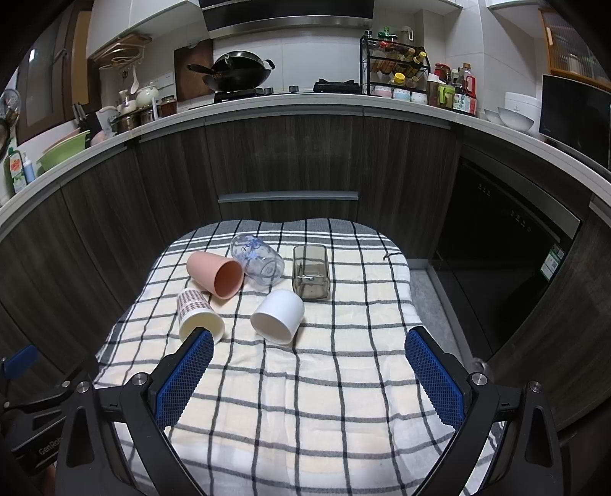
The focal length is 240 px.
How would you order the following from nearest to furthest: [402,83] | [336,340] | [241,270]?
[336,340] → [241,270] → [402,83]

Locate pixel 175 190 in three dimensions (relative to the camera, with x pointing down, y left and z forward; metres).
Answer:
(-0.321, 0.589, 0.886)

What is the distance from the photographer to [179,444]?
199 millimetres

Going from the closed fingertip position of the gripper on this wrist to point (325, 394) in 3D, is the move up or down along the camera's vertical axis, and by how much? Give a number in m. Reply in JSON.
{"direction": "down", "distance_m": 0.137}

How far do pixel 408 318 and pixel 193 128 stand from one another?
3.065ft

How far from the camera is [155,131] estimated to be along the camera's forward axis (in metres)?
0.70

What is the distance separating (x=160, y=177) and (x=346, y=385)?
1.05 meters

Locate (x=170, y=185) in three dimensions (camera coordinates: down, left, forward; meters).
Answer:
(-0.342, 0.611, 0.868)

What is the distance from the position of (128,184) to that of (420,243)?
135.7 cm

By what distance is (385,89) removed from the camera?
83.2cm

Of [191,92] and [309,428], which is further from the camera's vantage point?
[191,92]

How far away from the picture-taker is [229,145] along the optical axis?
77.4 centimetres

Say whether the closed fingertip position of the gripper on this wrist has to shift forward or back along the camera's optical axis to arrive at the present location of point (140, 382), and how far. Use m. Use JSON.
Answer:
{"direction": "back", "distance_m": 0.069}

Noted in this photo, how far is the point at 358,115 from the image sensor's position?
694 millimetres

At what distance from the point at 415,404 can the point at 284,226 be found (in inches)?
19.62

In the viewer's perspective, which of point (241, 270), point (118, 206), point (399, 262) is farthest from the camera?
point (118, 206)

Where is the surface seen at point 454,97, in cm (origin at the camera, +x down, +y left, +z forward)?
(-69.4, -61.1, 65.9)

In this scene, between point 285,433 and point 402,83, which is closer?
point 285,433

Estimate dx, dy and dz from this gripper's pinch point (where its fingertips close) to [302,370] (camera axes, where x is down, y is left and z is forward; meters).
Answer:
(0.115, 0.010, 0.175)

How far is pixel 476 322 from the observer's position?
66.1cm

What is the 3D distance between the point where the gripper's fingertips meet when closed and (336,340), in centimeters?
23.2

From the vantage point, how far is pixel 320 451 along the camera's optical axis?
0.21m

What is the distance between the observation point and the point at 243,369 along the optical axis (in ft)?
0.99

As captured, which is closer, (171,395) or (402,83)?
(171,395)

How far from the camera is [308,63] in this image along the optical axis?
3.151 feet

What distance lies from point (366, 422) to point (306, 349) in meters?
0.14

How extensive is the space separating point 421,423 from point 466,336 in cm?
67.3
